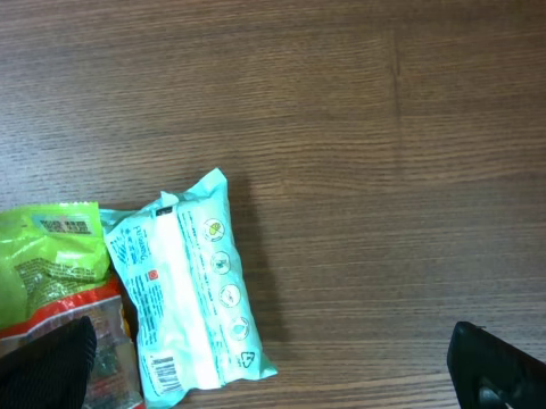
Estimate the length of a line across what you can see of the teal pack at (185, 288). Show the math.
Physical size ≈ 11.3 cm
Endpoints: (161, 195), (211, 388)
Size in the image = sqrt((211 - 161)^2 + (388 - 195)^2) = 199 px
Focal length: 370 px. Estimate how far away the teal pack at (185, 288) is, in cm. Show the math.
Depth = focal length * physical size / size in the image = 370 * 11.3 / 199 = 21.0 cm
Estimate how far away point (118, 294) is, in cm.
22.5
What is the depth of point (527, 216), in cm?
23.0
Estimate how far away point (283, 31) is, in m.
0.236
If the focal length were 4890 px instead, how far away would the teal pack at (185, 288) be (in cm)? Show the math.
Depth = focal length * physical size / size in the image = 4890 * 11.3 / 199 = 277.7 cm
